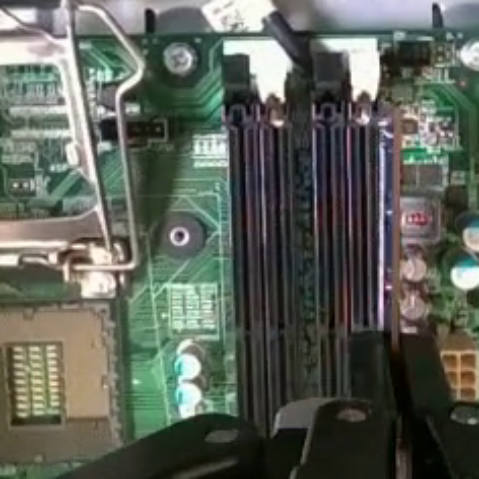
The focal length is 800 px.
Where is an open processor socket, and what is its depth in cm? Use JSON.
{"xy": [19, 356], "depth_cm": 20.1}
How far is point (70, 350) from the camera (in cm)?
20.0
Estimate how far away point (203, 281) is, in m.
0.201
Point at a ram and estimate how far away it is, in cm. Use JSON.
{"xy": [396, 250], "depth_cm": 19.5}
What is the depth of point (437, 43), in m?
0.196
